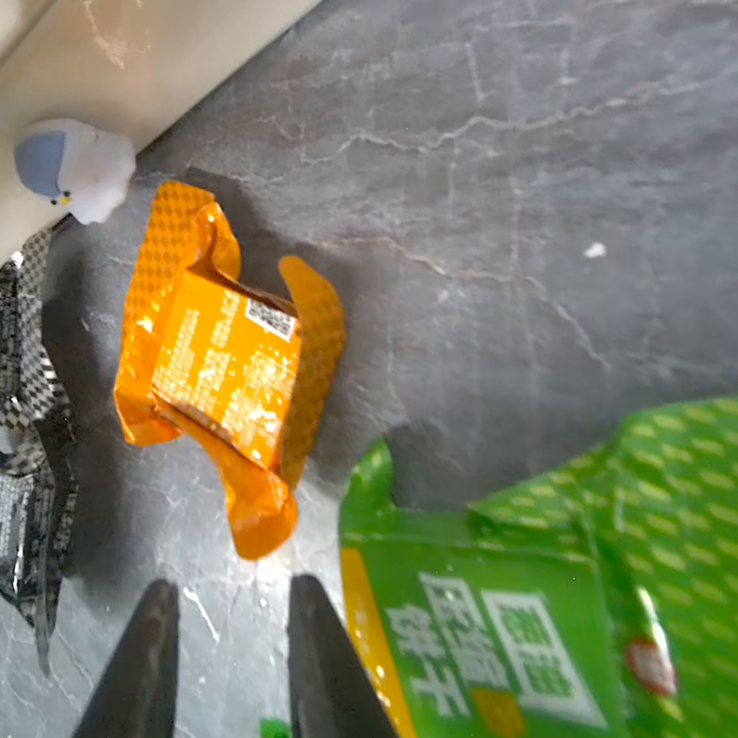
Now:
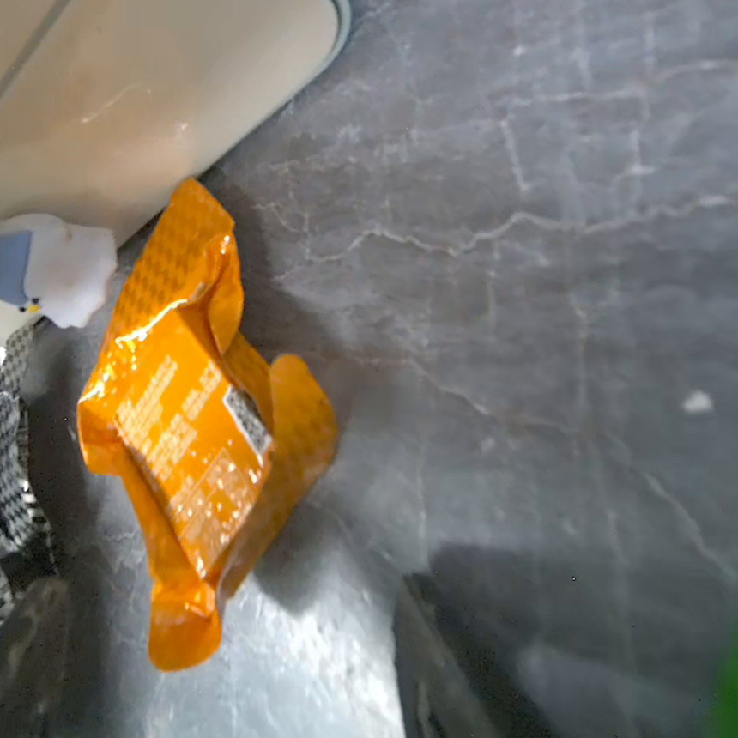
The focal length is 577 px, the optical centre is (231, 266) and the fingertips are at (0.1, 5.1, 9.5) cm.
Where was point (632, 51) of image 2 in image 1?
out of view
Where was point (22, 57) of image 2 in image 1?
out of view
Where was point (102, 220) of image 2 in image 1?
[123, 128]
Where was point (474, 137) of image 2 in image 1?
[444, 57]
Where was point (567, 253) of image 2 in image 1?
[510, 146]
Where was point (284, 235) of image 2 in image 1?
[283, 142]
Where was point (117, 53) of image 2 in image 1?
out of view
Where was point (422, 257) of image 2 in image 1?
[398, 155]
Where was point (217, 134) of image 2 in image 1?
[227, 56]
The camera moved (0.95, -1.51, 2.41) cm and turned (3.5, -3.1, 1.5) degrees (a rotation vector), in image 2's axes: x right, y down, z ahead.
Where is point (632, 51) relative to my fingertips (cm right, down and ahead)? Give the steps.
In image 1: out of view, so can't triangulate
Depth by eye ~ 8.8 cm
Right of the camera ~ 6.1 cm
Down from the camera ~ -3.1 cm
Offset = (right, down, depth) - fingertips = (6.1, -3.1, 8.8) - (0.1, 5.1, 9.5) = (6.0, -8.2, -0.7) cm
Between the fingers? no
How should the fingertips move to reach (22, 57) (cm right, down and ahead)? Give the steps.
In image 1: out of view, so can't triangulate
Depth by eye ~ 10.3 cm
Right of the camera ~ -3.7 cm
Down from the camera ~ -3.5 cm
Offset = (right, down, depth) - fingertips = (-3.7, -3.5, 10.3) - (0.1, 5.1, 9.5) = (-3.8, -8.6, 0.8) cm
Between the fingers? no
